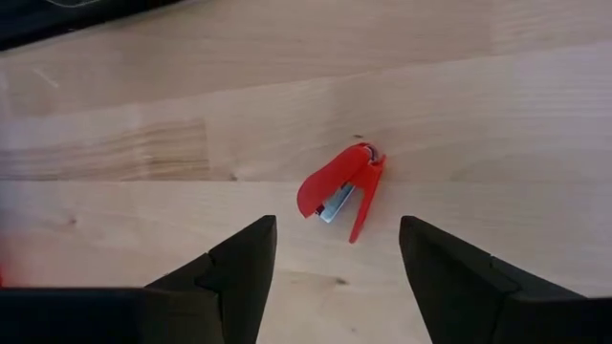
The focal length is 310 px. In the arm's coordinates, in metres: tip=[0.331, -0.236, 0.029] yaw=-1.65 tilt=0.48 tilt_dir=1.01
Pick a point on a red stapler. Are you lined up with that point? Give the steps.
Red stapler: at (341, 191)
Going straight down, the gripper lands at: (360, 210)
Offset right in the image: about -0.007 m
Offset up in the image: about 0.009 m
Image right, in the arm's axes = (cos(yaw), sin(yaw)) = (cos(-1.65), sin(-1.65)) = (-0.079, -0.997)
Image up, in the arm's axes = (-sin(yaw), cos(yaw)) = (0.997, -0.079)
Move = offset right * image right + offset up * image up = -0.007 * (-0.079, -0.997) + 0.009 * (0.997, -0.079) = (0.010, 0.006) m
Goal = tip + move = (0.331, -0.236) + (0.010, 0.006) = (0.341, -0.230) m
Length of the move = sqrt(0.010^2 + 0.006^2) = 0.012 m
Lined up (within 0.02 m)? 0.012 < 0.02, so yes
